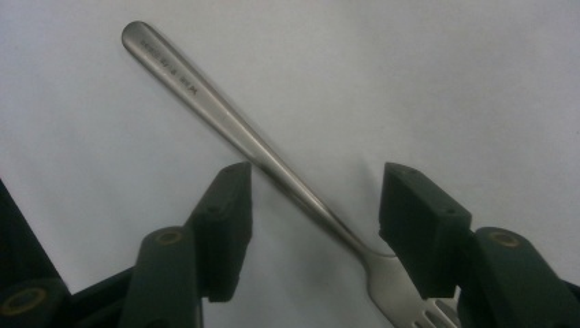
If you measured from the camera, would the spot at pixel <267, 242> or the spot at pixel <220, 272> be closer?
the spot at pixel <220, 272>
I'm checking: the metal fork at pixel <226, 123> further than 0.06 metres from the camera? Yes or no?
yes
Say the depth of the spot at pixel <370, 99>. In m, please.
0.116 metres
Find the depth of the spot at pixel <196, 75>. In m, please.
0.114 metres
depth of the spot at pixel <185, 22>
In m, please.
0.116 metres
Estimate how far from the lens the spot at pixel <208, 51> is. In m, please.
0.116 metres
